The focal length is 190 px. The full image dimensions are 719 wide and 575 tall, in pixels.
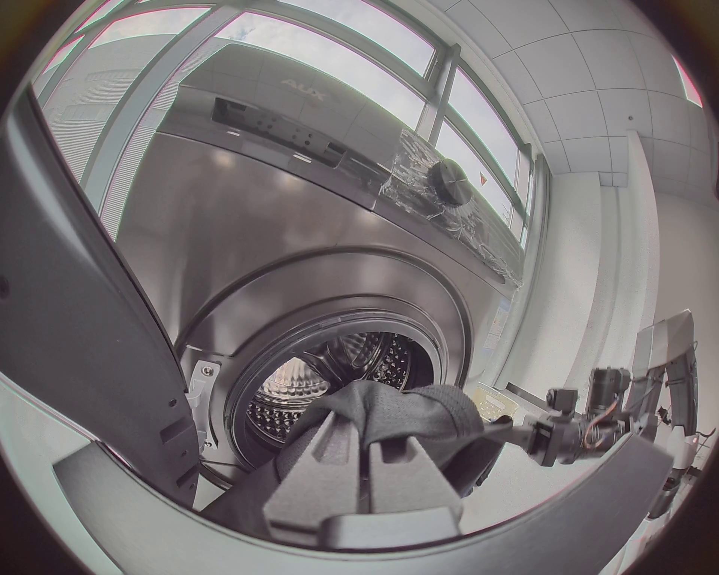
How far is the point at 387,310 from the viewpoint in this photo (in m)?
0.217

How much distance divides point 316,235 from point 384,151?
0.106 metres

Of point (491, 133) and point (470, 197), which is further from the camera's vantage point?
point (491, 133)

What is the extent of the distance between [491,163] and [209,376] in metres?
2.152

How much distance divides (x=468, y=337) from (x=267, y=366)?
305 millimetres

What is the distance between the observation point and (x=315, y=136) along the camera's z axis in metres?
0.137

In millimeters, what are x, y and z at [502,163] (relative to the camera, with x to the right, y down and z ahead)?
(1455, -1254, 1479)

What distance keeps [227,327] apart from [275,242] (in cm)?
8.8

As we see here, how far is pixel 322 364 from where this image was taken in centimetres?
52.3

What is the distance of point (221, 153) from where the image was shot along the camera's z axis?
0.114 metres

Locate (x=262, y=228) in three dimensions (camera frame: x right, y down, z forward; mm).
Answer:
(-79, -47, 144)

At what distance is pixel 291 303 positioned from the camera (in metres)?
0.173

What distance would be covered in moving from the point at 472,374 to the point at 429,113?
4.871 ft

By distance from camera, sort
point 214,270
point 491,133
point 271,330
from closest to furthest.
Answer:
1. point 214,270
2. point 271,330
3. point 491,133

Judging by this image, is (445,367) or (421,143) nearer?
(421,143)

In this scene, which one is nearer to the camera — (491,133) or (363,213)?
(363,213)

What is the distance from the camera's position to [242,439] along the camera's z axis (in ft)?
0.560

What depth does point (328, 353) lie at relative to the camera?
1.707 feet

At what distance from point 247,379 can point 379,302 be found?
16.0 centimetres

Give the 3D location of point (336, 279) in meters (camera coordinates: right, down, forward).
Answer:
(-0.022, -0.006, 0.186)

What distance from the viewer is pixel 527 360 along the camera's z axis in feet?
5.329

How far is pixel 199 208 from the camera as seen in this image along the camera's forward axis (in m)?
0.119

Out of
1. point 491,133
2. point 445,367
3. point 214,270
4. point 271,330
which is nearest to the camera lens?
point 214,270
